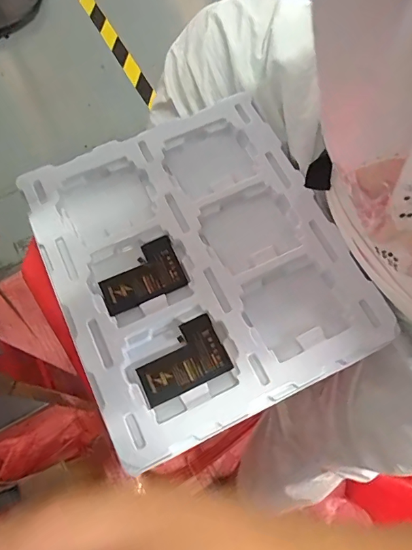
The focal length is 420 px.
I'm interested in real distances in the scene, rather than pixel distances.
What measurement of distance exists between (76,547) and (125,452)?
9.00 inches

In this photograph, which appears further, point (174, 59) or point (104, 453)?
point (104, 453)

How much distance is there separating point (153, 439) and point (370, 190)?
0.26 m

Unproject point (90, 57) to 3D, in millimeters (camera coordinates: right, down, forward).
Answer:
(-314, -591, 1139)

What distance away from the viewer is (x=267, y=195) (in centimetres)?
44.4

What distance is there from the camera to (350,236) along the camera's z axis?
1.349 feet

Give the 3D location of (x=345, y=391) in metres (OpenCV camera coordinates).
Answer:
(0.162, 0.136, 0.487)

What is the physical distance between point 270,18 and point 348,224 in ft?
0.90

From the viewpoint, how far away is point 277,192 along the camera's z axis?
44.1 centimetres

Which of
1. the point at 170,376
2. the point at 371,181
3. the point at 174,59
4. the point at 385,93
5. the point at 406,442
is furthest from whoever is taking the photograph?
the point at 174,59

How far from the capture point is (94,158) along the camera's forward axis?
45.1 centimetres

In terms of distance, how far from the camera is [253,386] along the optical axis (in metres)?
0.37

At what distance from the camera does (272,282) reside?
414 millimetres

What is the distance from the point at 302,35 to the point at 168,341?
351mm

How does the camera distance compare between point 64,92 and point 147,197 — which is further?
point 64,92

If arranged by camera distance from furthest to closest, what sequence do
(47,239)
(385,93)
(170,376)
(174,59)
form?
(174,59)
(47,239)
(170,376)
(385,93)

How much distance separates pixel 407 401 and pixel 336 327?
0.13 metres

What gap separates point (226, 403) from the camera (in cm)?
36.6

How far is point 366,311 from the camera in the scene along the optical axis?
39.6 centimetres

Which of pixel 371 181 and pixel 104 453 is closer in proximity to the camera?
pixel 371 181

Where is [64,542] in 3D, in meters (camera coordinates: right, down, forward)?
(-0.044, 0.083, 0.131)

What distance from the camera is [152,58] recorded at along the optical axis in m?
0.98

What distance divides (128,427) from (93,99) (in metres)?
1.11
